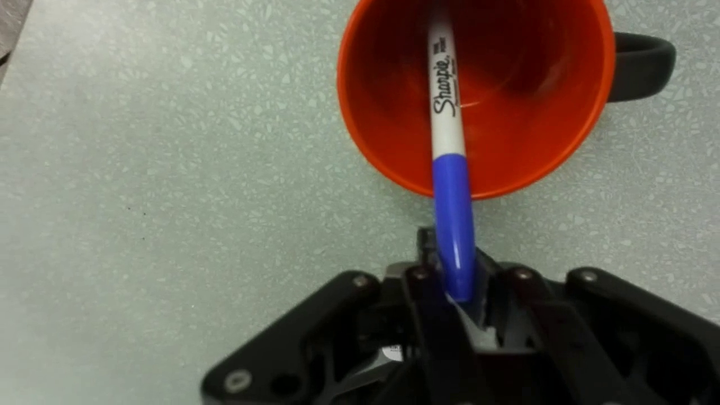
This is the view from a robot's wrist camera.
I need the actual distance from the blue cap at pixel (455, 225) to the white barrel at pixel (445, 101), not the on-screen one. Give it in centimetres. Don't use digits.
Five centimetres
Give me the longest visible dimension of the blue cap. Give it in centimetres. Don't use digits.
Six centimetres
